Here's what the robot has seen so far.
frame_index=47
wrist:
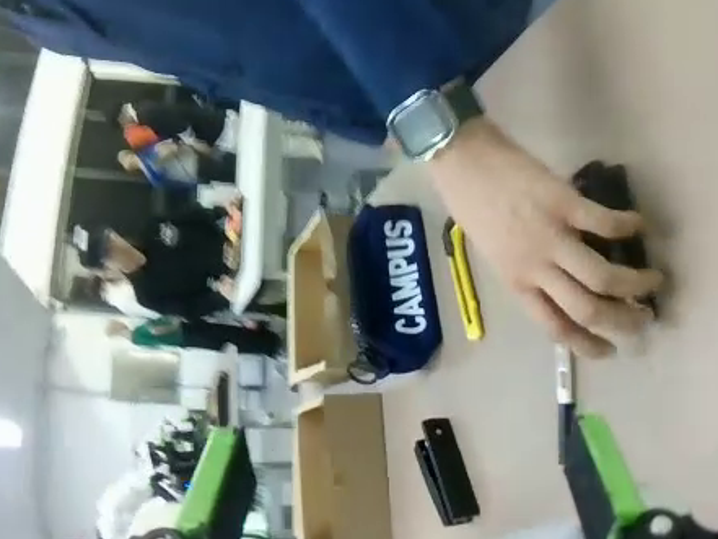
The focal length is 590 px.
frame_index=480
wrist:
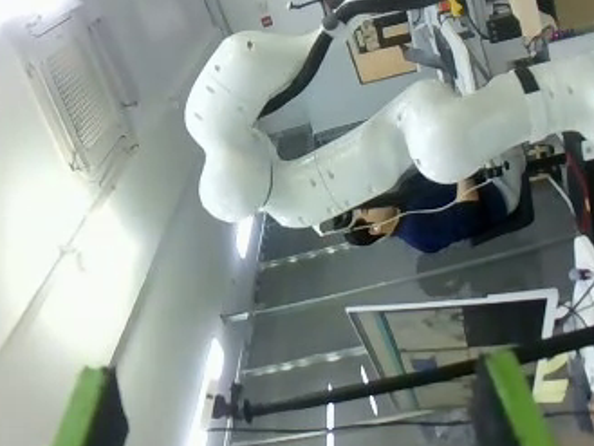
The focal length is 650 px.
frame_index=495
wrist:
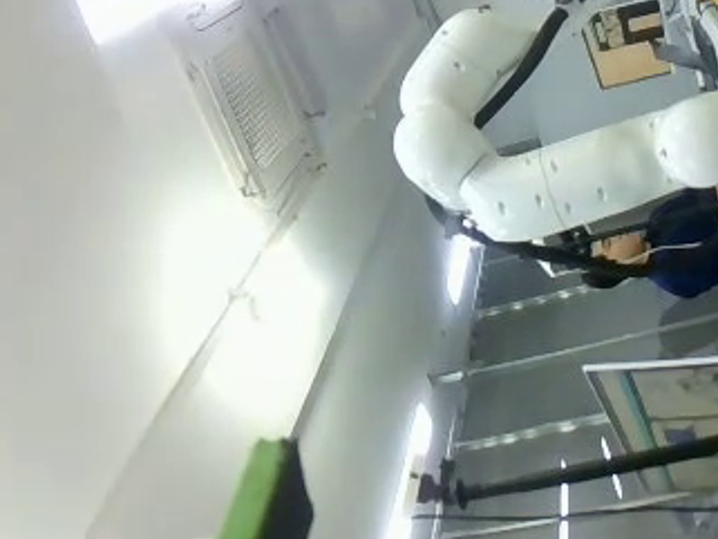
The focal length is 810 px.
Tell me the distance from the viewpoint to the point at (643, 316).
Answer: 3.93 m
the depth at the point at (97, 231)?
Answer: 2.20 m
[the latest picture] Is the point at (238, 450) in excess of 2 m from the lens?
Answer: yes
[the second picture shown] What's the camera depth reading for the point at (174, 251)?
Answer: 3.54 m
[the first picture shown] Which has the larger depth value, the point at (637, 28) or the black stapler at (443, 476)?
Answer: the black stapler at (443, 476)
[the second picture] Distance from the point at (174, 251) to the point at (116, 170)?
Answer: 0.60 m
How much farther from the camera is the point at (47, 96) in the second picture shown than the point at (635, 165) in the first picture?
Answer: 2.34 m
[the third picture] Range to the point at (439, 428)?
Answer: 3.90 m
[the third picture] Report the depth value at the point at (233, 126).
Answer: 2.98 m
